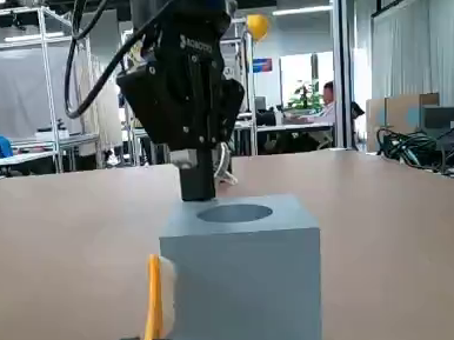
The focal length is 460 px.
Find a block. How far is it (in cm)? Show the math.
Position in the image: (245, 253)
Opposite edges: (176, 281), (319, 276)
Size in the image = √((319 - 176)² + (281 - 276)²) = 143 px
True size ≈ 8.0 cm
Distance from the camera = focal length × true size / size in the image = 460 × 8.0 / 143 = 25.7 cm
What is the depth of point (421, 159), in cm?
97.9
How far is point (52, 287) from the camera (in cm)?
42.8
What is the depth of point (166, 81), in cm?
30.8
